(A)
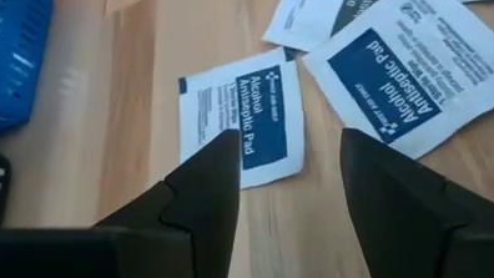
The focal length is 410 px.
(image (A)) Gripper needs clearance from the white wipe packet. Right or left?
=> Left
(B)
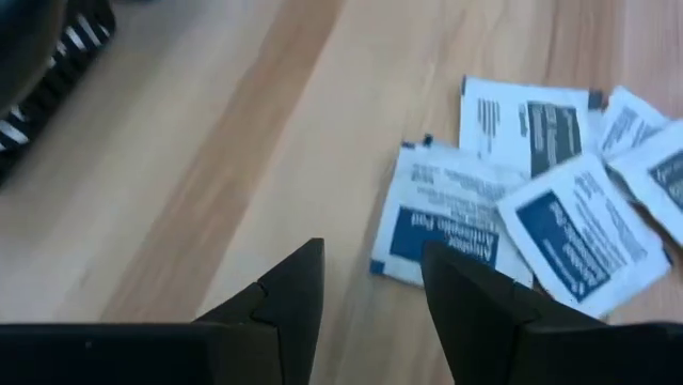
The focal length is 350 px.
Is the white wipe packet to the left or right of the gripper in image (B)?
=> Right
